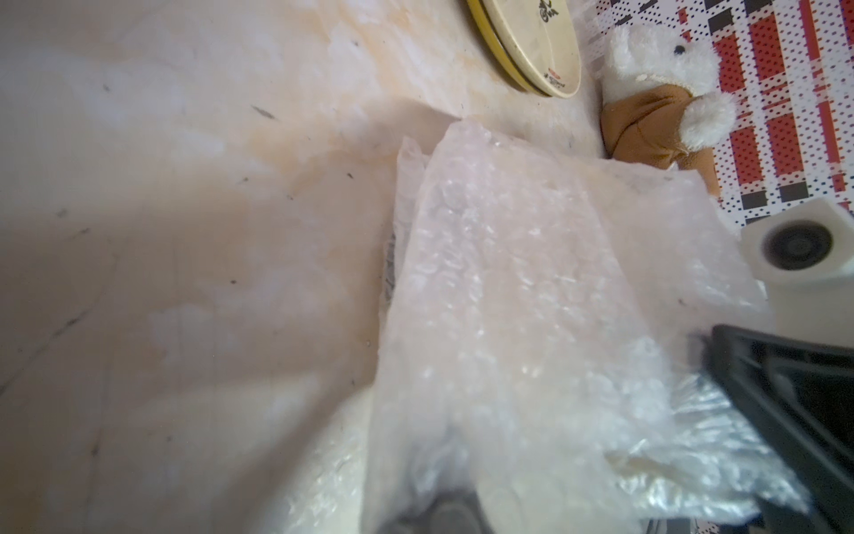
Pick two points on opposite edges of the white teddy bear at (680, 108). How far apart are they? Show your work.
Real span: about 14.6 cm
Opposite edges: (603, 92), (734, 120)
Span in the image = sqrt((734 - 603)^2 + (120 - 92)^2) = 134 px
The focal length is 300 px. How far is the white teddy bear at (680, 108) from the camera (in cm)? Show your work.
Depth = focal length * real span / span in the image = 300 * 14.6 / 134 = 32.7 cm
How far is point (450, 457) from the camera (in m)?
0.07
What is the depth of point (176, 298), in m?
0.08
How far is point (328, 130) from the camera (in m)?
0.12
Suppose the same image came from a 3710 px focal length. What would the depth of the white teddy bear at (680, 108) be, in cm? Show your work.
Depth = focal length * real span / span in the image = 3710 * 14.6 / 134 = 404.2 cm
